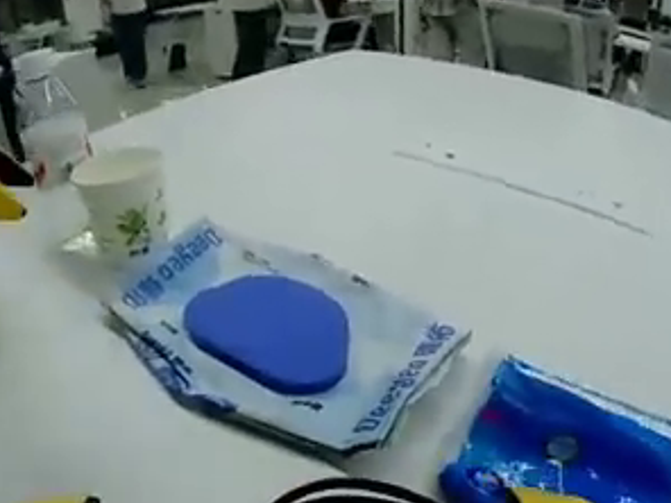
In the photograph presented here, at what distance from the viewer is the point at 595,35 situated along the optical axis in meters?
2.110

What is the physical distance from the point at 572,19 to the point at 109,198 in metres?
1.408

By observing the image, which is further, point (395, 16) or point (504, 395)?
point (395, 16)

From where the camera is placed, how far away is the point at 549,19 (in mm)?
1264

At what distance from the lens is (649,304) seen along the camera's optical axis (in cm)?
31.3

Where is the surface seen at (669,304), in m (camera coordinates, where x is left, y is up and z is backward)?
(-0.267, -0.035, -0.313)

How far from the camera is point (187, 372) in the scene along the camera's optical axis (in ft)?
0.830

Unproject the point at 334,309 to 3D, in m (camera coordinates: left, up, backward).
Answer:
(0.001, -0.035, -0.294)

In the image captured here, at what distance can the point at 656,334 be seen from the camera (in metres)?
0.285

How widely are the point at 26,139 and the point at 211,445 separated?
0.286 m

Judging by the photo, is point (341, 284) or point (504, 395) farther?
point (341, 284)

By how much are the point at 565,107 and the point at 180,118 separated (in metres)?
0.669

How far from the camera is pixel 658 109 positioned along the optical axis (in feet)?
6.438

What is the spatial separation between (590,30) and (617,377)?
8.299ft

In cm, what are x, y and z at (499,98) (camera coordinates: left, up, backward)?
(-29.7, 27.9, -80.0)

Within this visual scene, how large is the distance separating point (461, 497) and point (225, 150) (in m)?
0.485

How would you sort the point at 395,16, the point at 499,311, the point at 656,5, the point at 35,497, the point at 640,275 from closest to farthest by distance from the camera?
the point at 35,497 < the point at 499,311 < the point at 640,275 < the point at 395,16 < the point at 656,5

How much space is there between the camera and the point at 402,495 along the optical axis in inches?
7.04

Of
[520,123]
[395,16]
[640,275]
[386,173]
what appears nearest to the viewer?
[640,275]

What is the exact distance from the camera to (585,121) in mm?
724

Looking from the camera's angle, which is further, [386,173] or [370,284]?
[386,173]

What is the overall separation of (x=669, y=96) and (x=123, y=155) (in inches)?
101.06

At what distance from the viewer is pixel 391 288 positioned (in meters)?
0.332
